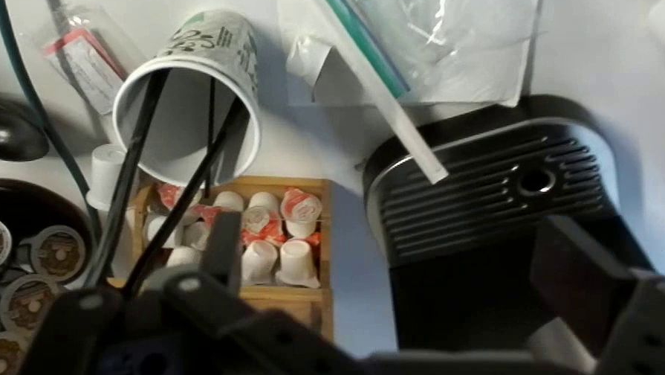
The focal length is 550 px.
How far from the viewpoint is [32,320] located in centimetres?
43.4

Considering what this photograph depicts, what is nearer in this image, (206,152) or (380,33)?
(206,152)

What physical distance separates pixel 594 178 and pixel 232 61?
12.55 inches

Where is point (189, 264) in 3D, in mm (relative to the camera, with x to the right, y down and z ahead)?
(-124, 67, 464)

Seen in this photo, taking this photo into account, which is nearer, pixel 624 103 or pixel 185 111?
pixel 185 111

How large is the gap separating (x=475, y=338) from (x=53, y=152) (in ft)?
1.353

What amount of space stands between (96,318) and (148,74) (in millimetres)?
248

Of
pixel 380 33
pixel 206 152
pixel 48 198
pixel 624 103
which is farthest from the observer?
pixel 48 198

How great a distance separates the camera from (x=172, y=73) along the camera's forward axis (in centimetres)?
37.2

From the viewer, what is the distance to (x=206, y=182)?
34.6 centimetres

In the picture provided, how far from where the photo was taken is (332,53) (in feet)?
1.364

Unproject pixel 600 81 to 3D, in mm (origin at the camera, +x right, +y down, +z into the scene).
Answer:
(208, -83, 445)

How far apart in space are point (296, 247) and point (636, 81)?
0.998ft

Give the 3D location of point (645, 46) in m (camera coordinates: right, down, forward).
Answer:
(0.231, -0.105, 0.426)

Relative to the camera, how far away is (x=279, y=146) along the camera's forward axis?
47.9 centimetres

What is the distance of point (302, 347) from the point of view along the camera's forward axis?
0.295ft

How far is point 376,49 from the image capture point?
40.2 cm

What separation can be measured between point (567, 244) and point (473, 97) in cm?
31.2

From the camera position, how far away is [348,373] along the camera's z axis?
84 mm

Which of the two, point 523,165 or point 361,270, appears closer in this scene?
point 523,165

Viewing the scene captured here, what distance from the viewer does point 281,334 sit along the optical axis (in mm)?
93

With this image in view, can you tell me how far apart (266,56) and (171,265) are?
0.663 feet

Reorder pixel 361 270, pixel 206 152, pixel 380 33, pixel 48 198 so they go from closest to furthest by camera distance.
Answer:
pixel 206 152, pixel 380 33, pixel 48 198, pixel 361 270
